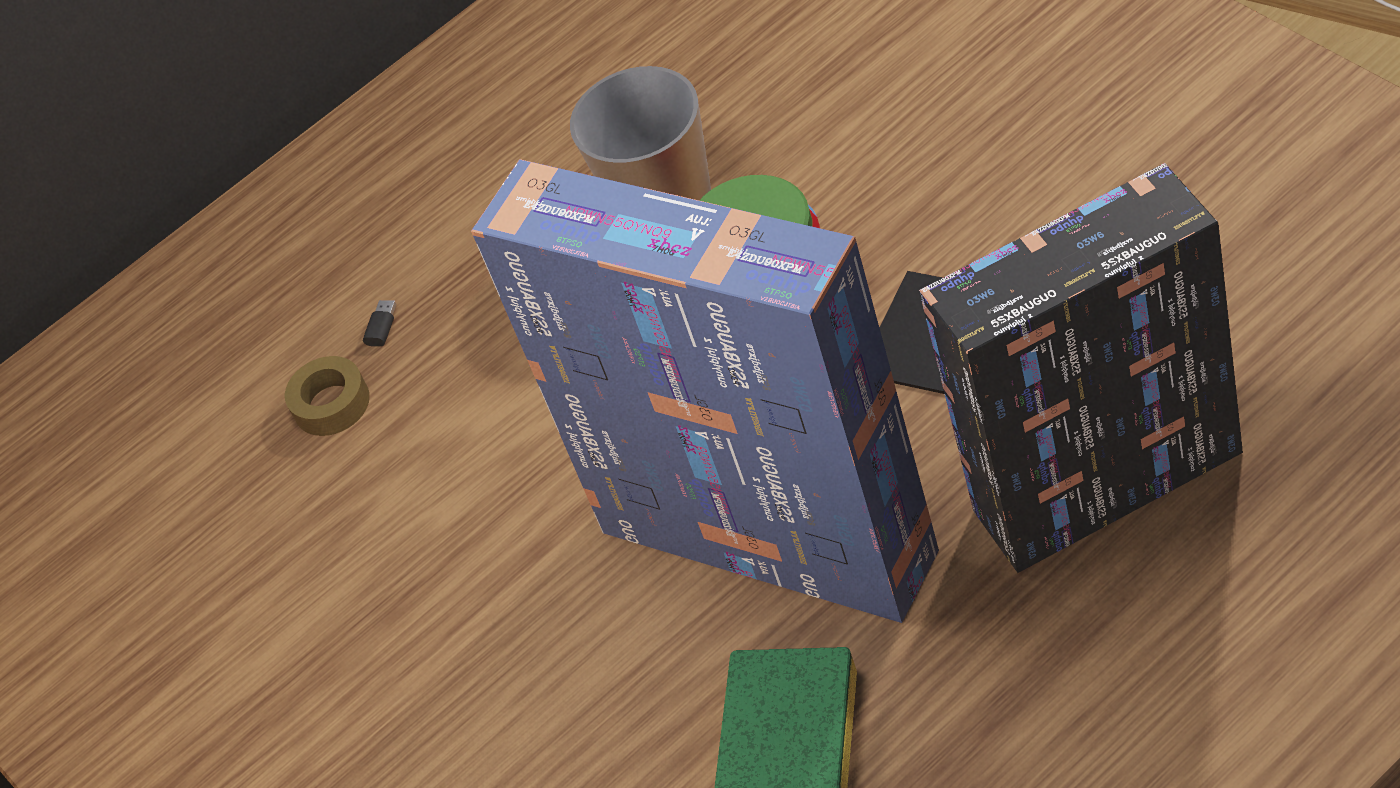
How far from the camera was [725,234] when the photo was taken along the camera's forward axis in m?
1.400

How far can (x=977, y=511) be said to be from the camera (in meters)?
1.601

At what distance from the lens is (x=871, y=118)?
1843 millimetres

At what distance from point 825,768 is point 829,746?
14 mm

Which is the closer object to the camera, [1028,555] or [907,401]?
[1028,555]

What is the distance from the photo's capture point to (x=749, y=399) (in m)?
1.449

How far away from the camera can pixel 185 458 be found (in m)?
1.789

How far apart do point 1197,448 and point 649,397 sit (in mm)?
337

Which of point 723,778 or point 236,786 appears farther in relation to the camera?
point 236,786

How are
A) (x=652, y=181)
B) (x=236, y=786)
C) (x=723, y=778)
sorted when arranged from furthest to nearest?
(x=652, y=181), (x=236, y=786), (x=723, y=778)

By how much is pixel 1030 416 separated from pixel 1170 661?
6.74 inches

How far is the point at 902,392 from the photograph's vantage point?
1685 millimetres

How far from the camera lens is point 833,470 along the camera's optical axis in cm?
146.8

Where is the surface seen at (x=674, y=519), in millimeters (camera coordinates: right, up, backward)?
(-16, -77, -1606)

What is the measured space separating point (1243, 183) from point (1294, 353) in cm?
14.9

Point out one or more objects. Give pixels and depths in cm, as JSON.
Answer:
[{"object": "box", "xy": [1088, 365], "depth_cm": 147.0}, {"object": "cup", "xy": [642, 128], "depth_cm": 179.9}]

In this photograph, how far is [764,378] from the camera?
4.670 feet

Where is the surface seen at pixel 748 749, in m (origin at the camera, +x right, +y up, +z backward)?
(0.028, -0.206, -1.514)
